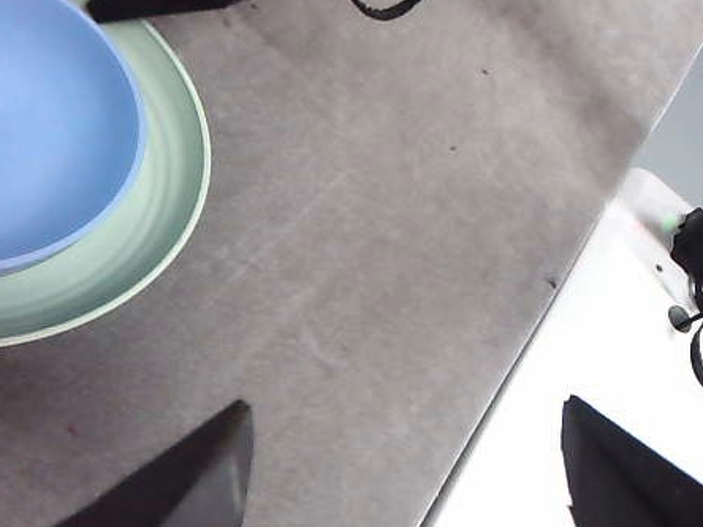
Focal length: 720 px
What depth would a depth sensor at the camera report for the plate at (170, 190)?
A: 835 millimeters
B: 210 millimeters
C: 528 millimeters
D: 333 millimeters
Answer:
D
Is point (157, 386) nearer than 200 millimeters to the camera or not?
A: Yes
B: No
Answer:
B
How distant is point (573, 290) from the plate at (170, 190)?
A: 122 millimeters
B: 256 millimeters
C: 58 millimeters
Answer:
B
